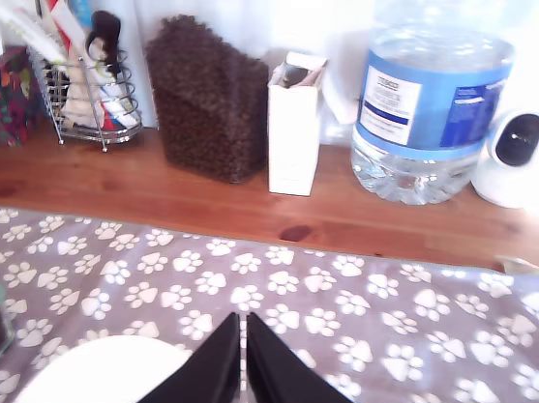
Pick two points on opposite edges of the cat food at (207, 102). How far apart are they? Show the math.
Physical size ≈ 18.9 cm
Edges: (207, 27), (207, 174)
Size in the image = 174 - 27 = 147 px
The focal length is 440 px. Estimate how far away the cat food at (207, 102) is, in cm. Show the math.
Depth = focal length × physical size / size in the image = 440 × 18.9 / 147 = 56.6 cm
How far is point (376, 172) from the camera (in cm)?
54.6
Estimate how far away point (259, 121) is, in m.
0.576
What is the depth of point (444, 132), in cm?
47.5
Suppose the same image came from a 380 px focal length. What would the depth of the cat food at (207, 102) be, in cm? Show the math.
Depth = focal length × physical size / size in the image = 380 × 18.9 / 147 = 48.9 cm
